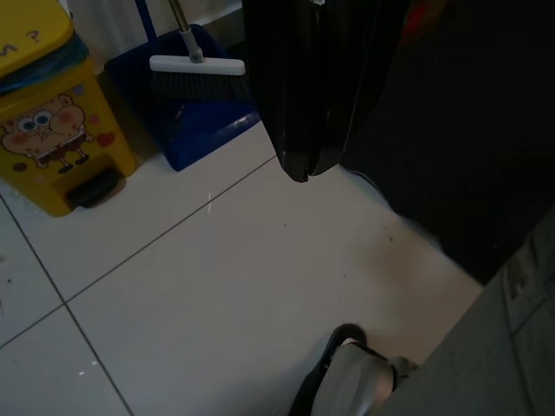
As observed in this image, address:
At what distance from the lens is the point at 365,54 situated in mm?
65

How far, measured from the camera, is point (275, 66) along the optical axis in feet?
0.220

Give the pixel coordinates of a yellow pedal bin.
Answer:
[51,113]
